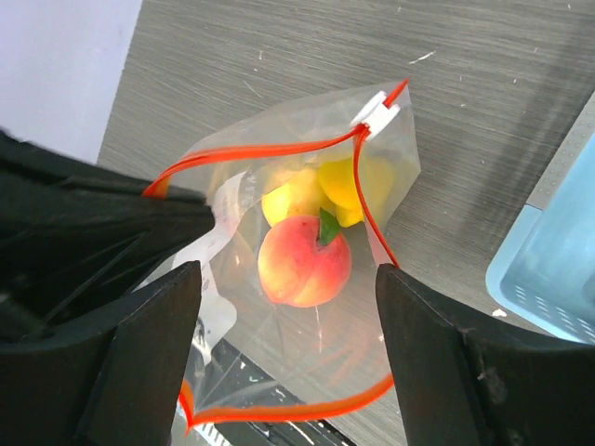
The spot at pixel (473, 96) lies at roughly 12.6 in from the camera.
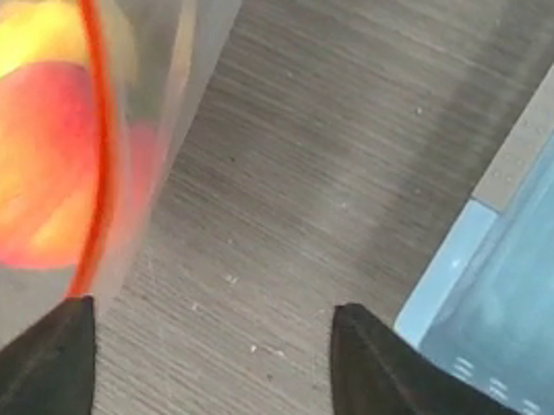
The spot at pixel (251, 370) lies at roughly 14.8 in from the camera.
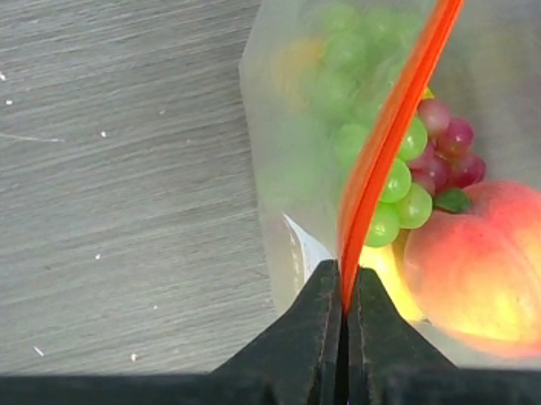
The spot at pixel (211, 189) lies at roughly 14.4 in from the camera.
